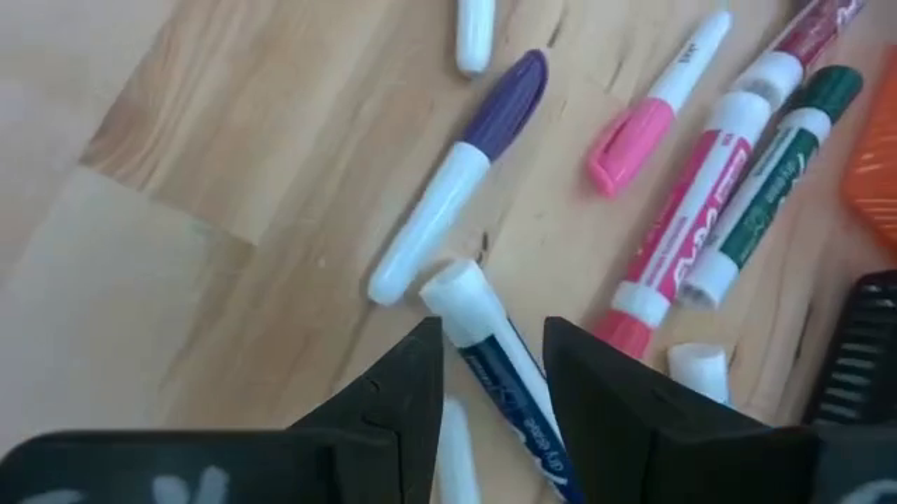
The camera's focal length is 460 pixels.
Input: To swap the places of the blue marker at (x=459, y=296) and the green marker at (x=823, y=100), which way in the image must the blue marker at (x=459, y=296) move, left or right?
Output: Right.
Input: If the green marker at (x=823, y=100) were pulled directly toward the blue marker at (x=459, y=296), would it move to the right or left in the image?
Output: Left.
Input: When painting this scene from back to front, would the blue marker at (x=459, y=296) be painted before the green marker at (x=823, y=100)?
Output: No.
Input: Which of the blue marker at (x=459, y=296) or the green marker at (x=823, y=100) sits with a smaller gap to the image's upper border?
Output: The green marker.
